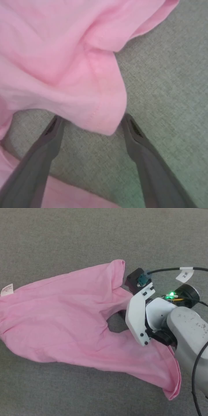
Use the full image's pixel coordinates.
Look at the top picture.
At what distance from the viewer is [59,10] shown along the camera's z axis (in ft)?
0.319

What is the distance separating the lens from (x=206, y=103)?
0.099 meters

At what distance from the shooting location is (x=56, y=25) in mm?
92

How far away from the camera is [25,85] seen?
0.077m

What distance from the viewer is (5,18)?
9.1 centimetres

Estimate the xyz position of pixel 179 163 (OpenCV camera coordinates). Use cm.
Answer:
(4.7, 3.7, 9.4)

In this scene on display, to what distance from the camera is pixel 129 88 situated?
0.100 meters

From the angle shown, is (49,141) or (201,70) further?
(201,70)

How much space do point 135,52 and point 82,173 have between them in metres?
0.091

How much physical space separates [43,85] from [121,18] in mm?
63

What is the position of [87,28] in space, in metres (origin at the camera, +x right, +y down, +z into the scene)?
(-0.010, -0.047, 0.087)

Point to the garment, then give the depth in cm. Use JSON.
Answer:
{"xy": [99, 104], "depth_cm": 8.4}

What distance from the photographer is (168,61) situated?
0.103 metres

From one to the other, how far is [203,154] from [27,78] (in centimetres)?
11.7

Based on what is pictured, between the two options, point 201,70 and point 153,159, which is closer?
point 153,159

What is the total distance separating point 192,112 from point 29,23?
0.412 feet

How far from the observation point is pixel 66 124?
9.8cm
